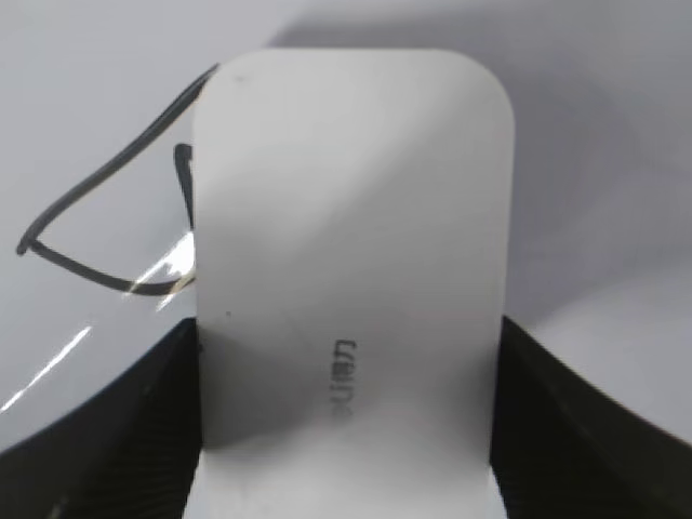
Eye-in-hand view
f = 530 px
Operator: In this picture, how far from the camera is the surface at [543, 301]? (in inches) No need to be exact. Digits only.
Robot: 6
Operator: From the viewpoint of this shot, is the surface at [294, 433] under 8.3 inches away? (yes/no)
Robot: Yes.
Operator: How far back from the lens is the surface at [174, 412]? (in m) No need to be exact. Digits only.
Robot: 0.09
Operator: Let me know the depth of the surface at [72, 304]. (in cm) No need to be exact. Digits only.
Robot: 15
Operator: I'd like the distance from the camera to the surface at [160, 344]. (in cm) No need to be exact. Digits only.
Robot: 10
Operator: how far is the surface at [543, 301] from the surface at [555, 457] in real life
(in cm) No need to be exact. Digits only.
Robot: 7
